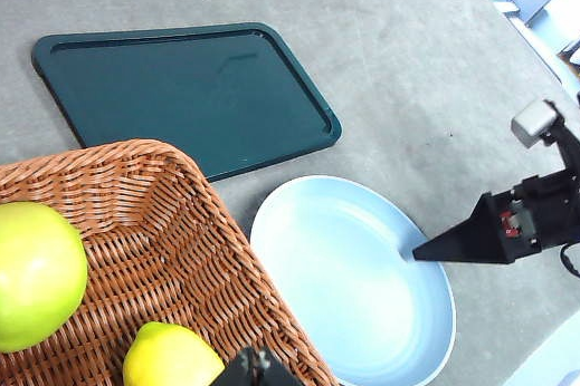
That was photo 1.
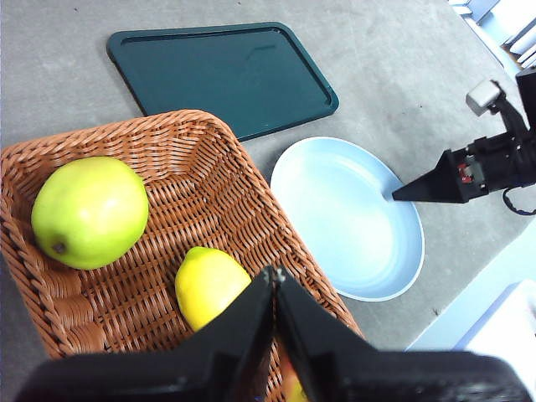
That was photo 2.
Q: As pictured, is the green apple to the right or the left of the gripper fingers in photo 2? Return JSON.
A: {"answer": "left"}
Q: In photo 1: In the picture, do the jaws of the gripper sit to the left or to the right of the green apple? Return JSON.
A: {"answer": "right"}
